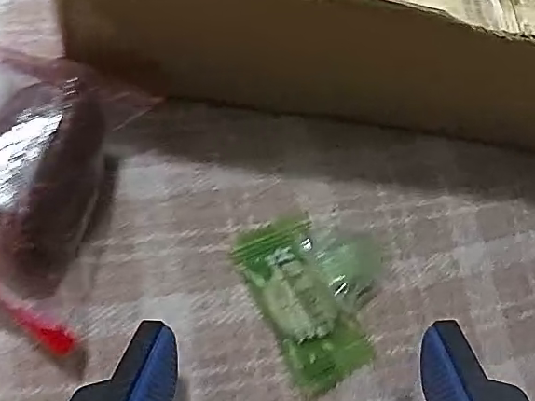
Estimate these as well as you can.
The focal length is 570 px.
8mm: is the small green packet seen at column 318, row 333 wider than that? Answer: Yep.
Give me a length estimate for the small green packet seen at column 318, row 333. Tell me briefly. Answer: That's around 48mm.
I'm trying to tell which is farther from the camera, the small green packet seen at column 318, row 333 or the cardboard box. Tell me briefly. Answer: The small green packet, it's more distant.
